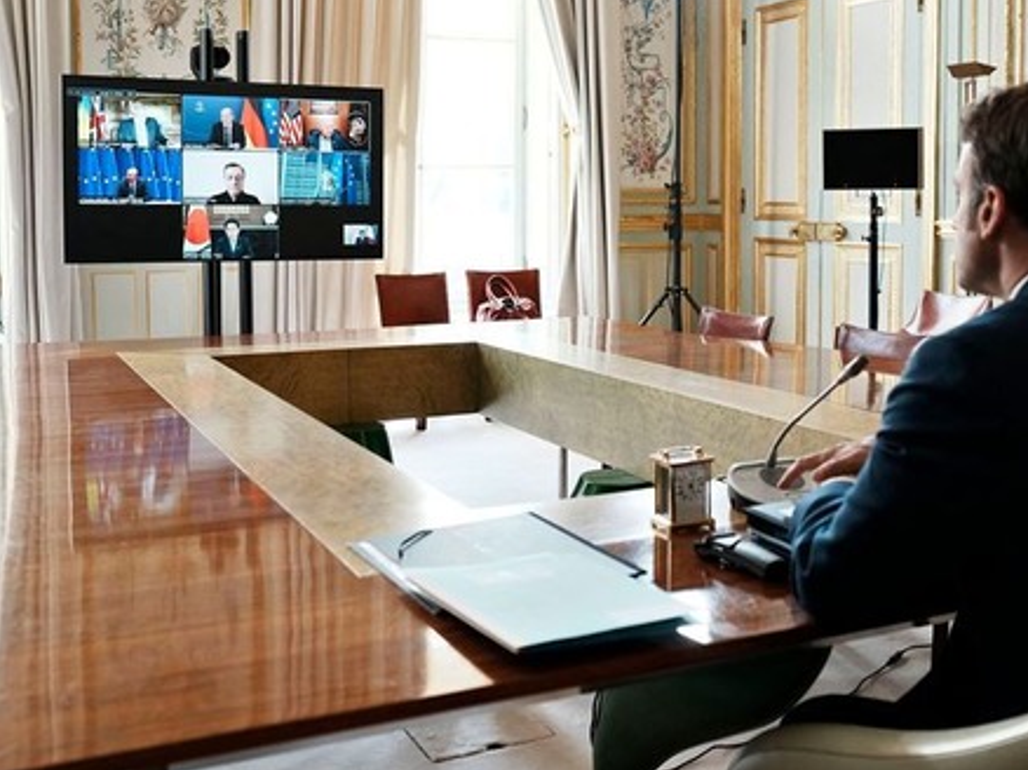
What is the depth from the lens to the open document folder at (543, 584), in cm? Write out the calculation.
Edge pixels: (354, 546), (690, 619)
Real span across the line of sight ≈ 34.2 cm
Apparent span = √((690 - 354)² + (619 - 546)²) = 344 px
Focal length ≈ 1260 px
Depth = focal length × real span / apparent span = 1260 × 34.2 / 344 = 125.3 cm
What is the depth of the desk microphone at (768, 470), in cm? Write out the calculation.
Edge pixels: (728, 492), (867, 366)
Real span across the line of sight ≈ 24.6 cm
Apparent span = √((867 - 728)² + (492 - 366)²) = 188 px
Depth = focal length × real span / apparent span = 1260 × 24.6 / 188 = 164.9 cm
